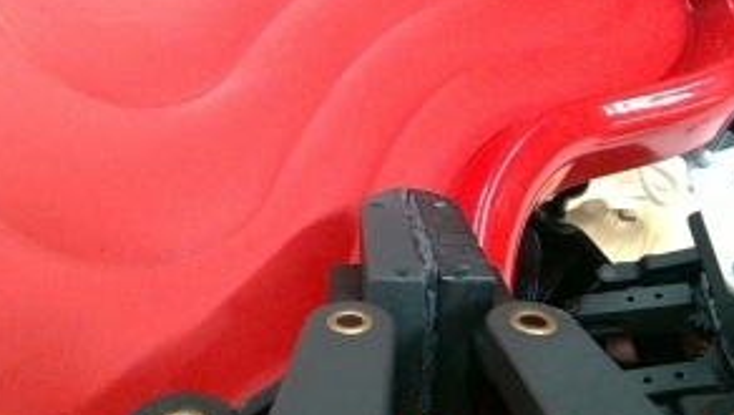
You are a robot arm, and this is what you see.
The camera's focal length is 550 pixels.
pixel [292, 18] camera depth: 13 cm
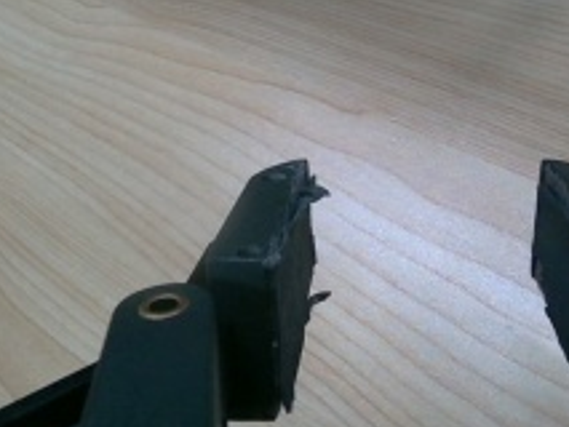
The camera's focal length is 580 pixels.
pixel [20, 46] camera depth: 30 cm
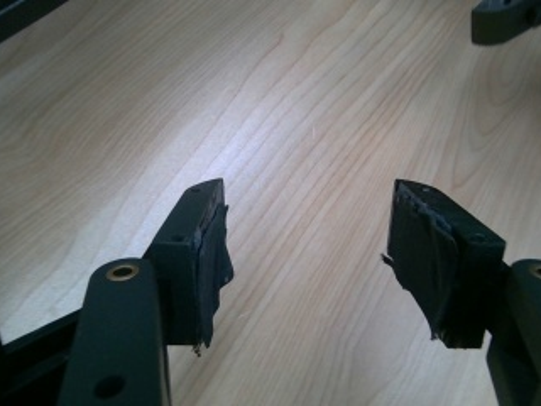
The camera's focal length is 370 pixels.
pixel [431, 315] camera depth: 8 cm
